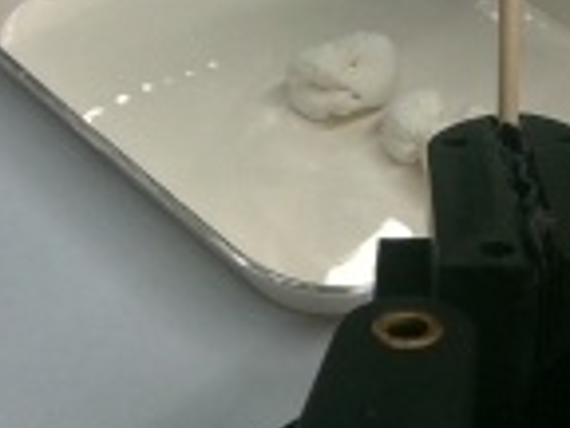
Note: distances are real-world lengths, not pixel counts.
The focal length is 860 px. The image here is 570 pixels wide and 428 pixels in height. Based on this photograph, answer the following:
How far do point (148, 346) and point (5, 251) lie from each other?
0.040m

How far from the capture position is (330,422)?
0.063 meters

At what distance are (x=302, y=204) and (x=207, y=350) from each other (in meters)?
0.044

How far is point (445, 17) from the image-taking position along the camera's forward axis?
0.845 feet

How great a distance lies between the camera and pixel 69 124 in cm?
20.2

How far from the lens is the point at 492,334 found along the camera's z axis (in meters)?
0.076

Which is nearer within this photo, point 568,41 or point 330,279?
point 330,279

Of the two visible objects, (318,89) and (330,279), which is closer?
(330,279)

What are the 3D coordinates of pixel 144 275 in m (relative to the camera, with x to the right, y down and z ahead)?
(-0.029, 0.013, 0.195)

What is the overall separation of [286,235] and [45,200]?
0.055 m

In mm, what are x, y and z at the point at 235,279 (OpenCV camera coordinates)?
(-10, 14, 195)

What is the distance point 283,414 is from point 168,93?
0.310 feet

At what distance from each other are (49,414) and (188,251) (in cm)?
4.5

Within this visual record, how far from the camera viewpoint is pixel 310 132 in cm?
22.3

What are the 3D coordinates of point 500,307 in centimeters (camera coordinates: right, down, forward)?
(1.9, 0.8, 7.5)

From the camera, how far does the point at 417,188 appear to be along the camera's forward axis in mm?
212

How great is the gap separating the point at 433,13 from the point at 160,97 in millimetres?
88

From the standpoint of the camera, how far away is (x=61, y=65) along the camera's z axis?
0.234 meters

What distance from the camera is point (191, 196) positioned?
208 millimetres

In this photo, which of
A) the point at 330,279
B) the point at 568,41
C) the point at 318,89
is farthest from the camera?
the point at 568,41

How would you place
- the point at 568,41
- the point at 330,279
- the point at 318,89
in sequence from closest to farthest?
the point at 330,279
the point at 318,89
the point at 568,41

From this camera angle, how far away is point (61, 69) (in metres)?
0.233
